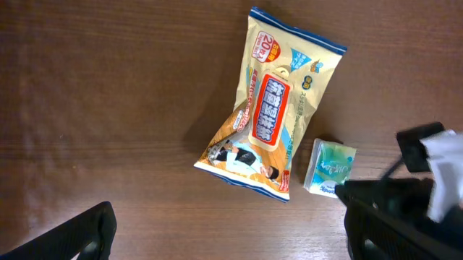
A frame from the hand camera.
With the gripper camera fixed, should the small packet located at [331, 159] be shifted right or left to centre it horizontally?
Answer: left
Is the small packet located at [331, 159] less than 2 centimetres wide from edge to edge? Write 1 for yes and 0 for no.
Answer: 0
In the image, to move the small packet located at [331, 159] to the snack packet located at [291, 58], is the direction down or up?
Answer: up
